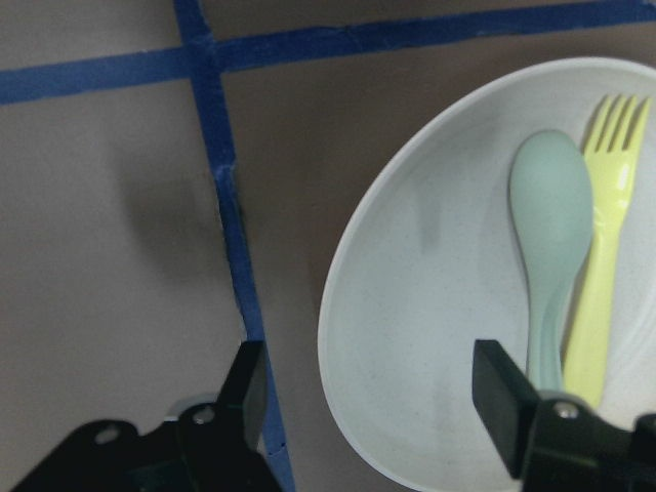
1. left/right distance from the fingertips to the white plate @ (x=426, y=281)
The sideways correction needed to align the end effector with the white plate @ (x=426, y=281) is 1.1 inches to the right.
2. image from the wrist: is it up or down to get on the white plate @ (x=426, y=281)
In the wrist camera image, pointing straight at the white plate @ (x=426, y=281) requires the gripper to move up.
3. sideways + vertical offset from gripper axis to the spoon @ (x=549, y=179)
The alignment correction needed for the spoon @ (x=549, y=179) in gripper coordinates is 2.9 inches to the right and 2.2 inches up.
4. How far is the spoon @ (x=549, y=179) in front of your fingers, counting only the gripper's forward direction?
Projected onto the approach axis, the distance from the fingertips to the spoon @ (x=549, y=179) comes to 2.0 inches.
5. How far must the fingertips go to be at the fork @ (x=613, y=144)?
Distance from the fingertips to the fork @ (x=613, y=144): 5.4 inches.
